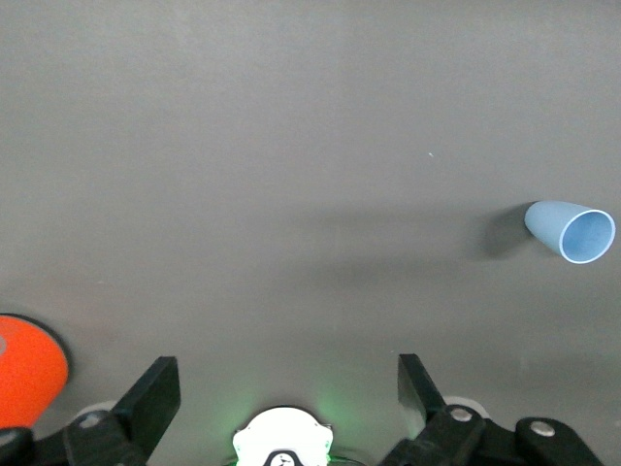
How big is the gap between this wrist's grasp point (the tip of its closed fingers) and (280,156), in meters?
0.426

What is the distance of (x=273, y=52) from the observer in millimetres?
504

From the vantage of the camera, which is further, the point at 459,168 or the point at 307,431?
the point at 307,431

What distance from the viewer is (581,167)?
1.926ft

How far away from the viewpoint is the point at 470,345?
0.679 metres

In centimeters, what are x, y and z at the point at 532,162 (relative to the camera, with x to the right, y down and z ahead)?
(33.9, -11.6, 57.9)

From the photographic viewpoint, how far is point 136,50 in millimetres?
492

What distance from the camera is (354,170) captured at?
0.563m

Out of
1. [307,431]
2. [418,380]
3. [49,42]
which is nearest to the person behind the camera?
[418,380]

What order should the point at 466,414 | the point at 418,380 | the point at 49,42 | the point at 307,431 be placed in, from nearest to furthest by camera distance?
the point at 466,414 < the point at 418,380 < the point at 49,42 < the point at 307,431

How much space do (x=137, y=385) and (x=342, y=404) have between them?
64.4cm

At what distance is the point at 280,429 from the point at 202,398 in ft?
0.500

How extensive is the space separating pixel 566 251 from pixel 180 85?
60.4 cm

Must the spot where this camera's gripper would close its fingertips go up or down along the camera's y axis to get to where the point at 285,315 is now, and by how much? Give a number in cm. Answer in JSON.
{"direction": "down", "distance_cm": 6.9}

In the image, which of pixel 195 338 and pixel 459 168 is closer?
pixel 459 168

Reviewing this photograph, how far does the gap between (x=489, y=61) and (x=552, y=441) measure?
560 millimetres

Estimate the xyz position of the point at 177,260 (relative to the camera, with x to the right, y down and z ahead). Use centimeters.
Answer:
(-21.4, 3.7, 59.0)

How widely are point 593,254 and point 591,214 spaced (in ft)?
0.200

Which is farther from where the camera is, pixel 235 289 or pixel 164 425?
pixel 235 289

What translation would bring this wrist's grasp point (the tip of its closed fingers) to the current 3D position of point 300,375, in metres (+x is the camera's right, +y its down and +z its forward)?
(-0.013, 0.186, 0.511)

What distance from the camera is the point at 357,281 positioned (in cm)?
62.2

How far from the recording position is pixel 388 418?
72.1cm

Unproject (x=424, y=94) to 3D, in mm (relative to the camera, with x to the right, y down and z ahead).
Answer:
(159, -204, 535)

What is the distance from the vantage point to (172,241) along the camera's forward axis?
22.80 inches

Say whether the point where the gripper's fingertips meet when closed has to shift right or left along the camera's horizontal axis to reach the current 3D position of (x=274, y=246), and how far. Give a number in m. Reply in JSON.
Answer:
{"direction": "left", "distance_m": 0.052}

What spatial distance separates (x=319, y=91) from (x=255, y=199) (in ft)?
0.591

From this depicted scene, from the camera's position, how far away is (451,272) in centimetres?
63.0
